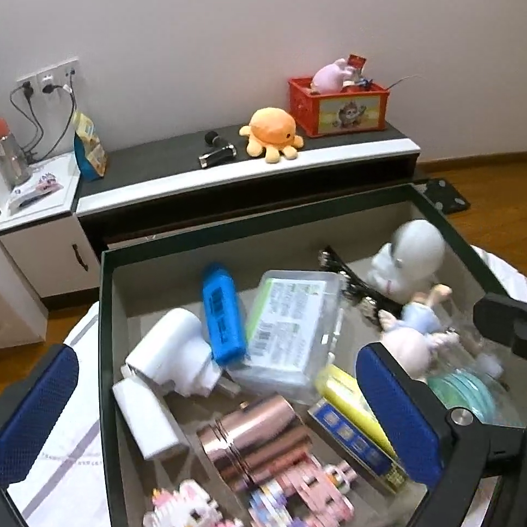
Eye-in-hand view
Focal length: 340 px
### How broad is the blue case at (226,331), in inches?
1.0 in.

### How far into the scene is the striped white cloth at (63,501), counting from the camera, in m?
0.163 m.

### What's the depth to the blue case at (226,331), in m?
0.206 m.

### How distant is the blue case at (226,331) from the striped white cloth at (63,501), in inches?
6.6 in.

